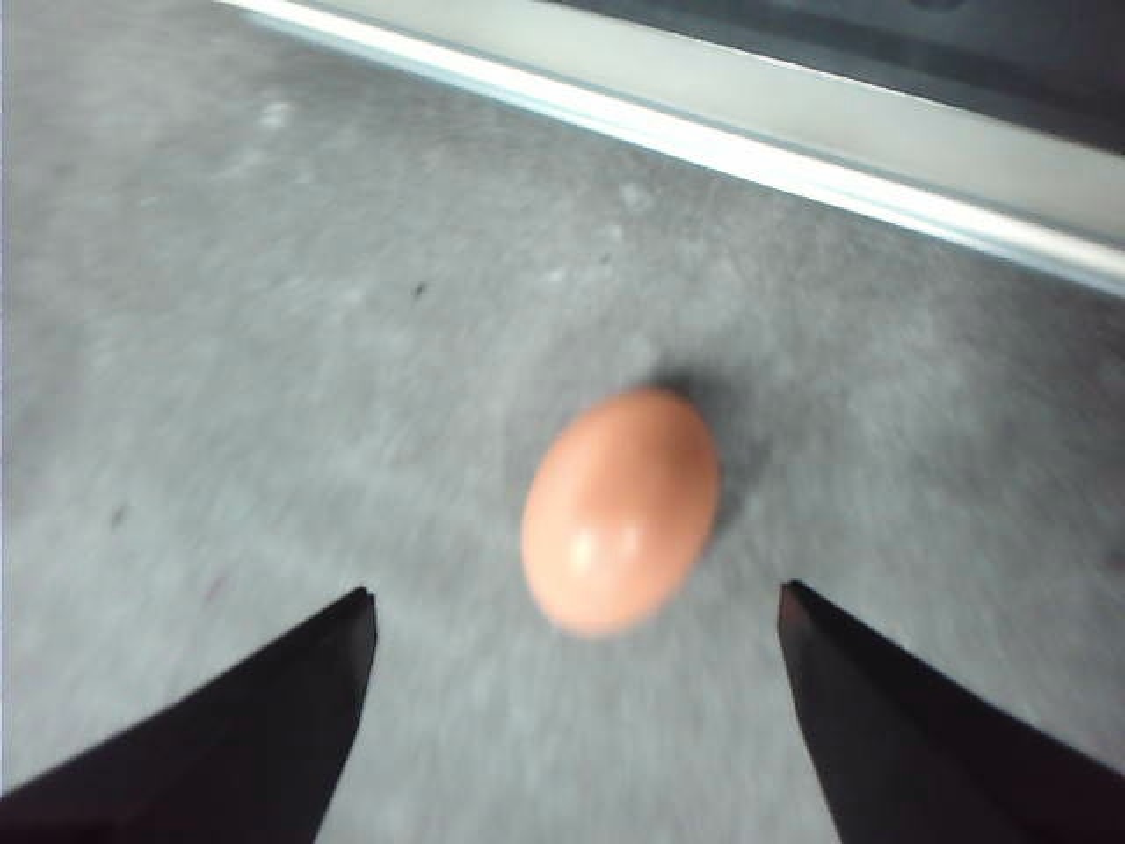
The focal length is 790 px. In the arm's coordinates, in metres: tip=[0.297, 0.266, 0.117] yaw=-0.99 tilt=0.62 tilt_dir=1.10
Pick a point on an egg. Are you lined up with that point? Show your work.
Egg: at (623, 496)
Where the gripper would land if lowered vertically: (669, 591)
Offset right in the image ≈ -0.009 m
Offset up in the image ≈ 0.021 m
Image right, in the arm's axes = (cos(yaw), sin(yaw)) = (cos(-0.99), sin(-0.99)) = (0.549, -0.836)
Image up, in the arm's axes = (-sin(yaw), cos(yaw)) = (0.836, 0.549)
Move = offset right * image right + offset up * image up = -0.009 * (0.549, -0.836) + 0.021 * (0.836, 0.549) = (0.013, 0.019) m
Target = tip + move = (0.297, 0.266) + (0.013, 0.019) = (0.310, 0.285) m
Distance to move = sqrt(0.013^2 + 0.019^2) = 0.023 m
Lined up (within 0.02 m)? 0.023 >= 0.02, so no
